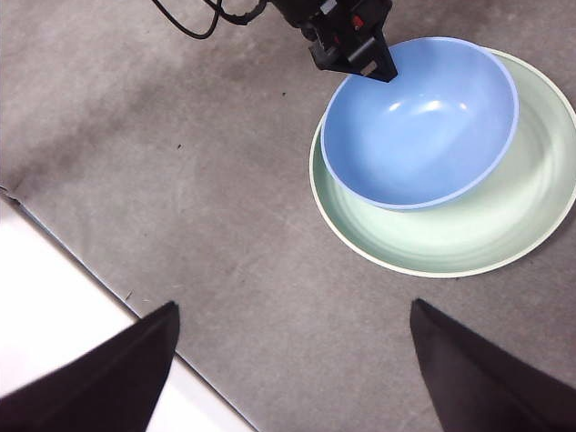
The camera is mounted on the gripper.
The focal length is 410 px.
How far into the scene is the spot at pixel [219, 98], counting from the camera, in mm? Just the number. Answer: 435
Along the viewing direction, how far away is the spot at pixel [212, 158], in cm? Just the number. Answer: 41.2
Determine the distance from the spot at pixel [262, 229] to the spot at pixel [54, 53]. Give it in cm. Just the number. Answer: 40.9
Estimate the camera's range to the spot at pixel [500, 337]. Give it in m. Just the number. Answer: 0.283
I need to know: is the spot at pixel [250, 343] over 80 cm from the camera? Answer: No
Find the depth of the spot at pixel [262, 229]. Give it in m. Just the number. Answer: 0.368
